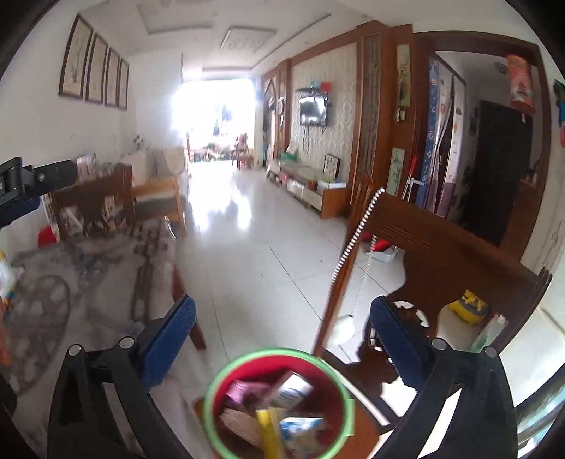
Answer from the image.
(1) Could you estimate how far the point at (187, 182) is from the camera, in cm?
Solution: 277.7 centimetres
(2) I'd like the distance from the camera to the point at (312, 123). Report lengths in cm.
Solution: 289.6 centimetres
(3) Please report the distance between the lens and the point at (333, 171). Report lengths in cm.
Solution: 272.1 centimetres
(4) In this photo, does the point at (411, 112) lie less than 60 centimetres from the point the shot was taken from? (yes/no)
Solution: No
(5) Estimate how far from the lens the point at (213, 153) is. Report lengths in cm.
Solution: 487.3 centimetres
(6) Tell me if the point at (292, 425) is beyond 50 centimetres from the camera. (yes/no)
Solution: No
